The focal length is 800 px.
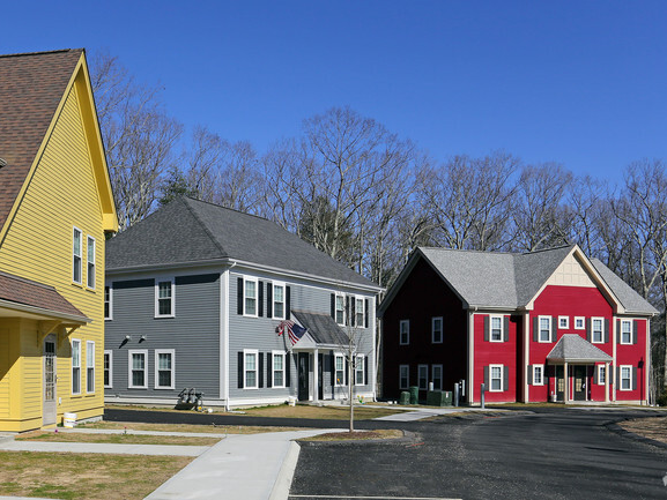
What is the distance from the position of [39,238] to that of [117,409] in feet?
50.5

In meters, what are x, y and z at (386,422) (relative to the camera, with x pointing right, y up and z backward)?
(1.91, -6.18, -28.60)

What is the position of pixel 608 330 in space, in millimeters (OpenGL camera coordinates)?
(17153, -5047, -49946)

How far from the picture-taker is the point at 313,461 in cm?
1584

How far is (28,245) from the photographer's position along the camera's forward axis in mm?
19212

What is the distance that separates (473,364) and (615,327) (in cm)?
1077

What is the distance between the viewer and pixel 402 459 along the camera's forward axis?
16654 mm

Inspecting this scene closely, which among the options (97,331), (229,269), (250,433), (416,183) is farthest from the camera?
(416,183)

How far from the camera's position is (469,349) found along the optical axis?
46.1m

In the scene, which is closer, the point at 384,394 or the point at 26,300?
the point at 26,300

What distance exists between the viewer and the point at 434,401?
143 ft

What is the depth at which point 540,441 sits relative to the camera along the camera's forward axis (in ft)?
72.0

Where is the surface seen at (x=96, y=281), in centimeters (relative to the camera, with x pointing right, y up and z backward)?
(-759, -100, -2537)

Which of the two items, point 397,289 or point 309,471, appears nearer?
point 309,471

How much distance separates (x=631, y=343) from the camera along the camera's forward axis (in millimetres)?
51294

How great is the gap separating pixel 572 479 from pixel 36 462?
9.54 metres

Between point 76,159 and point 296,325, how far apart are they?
17.0 m

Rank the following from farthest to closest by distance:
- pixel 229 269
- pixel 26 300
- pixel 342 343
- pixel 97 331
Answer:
pixel 342 343 > pixel 229 269 > pixel 97 331 > pixel 26 300

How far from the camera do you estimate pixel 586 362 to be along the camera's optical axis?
157ft

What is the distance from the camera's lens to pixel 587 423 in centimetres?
3141

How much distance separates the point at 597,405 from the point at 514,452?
3109cm

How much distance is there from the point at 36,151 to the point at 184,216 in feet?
63.6

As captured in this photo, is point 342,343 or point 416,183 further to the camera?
point 416,183
